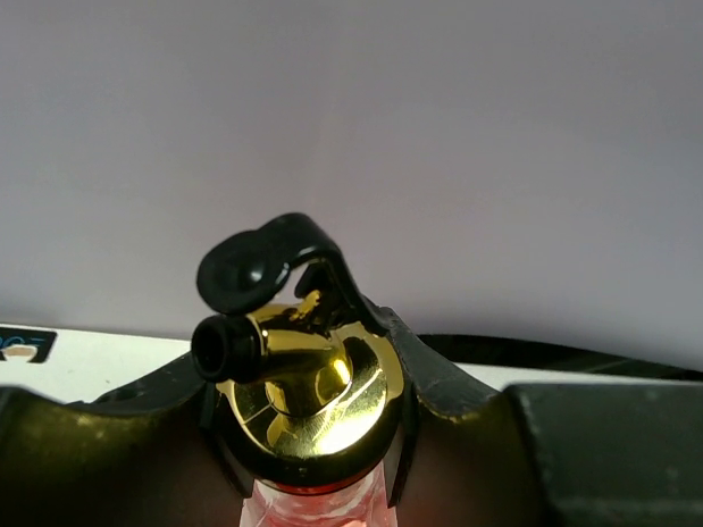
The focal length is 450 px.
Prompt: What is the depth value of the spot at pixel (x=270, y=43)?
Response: Somewhere near 26.1 cm.

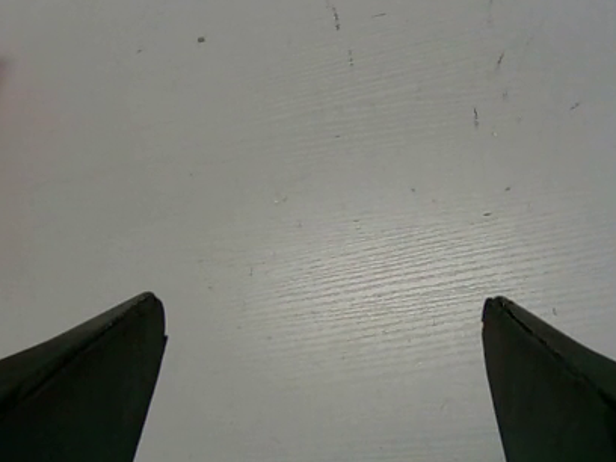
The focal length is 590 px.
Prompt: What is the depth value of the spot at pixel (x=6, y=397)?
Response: Somewhere near 8.4 cm.

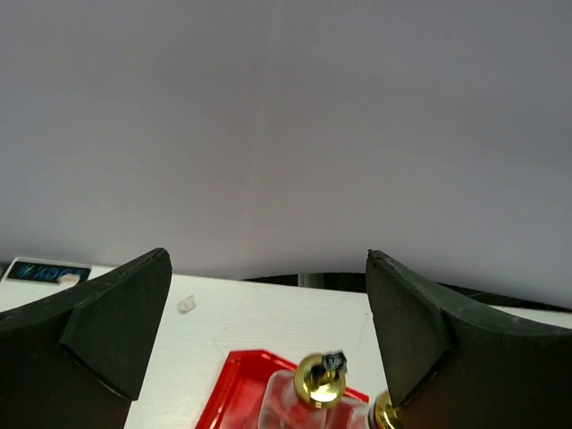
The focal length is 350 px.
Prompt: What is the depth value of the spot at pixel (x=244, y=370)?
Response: Somewhere near 45.0 cm.

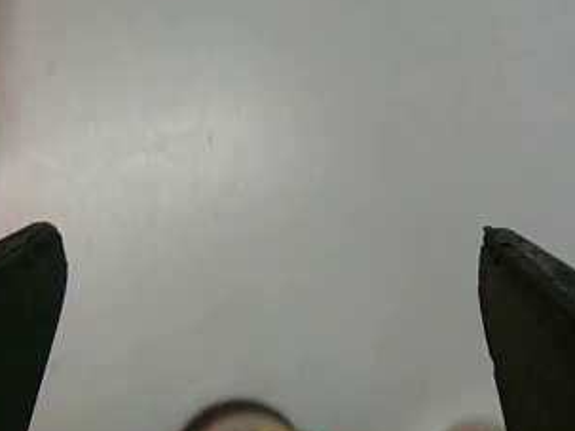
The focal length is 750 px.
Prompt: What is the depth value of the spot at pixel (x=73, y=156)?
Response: Somewhere near 37.6 cm.

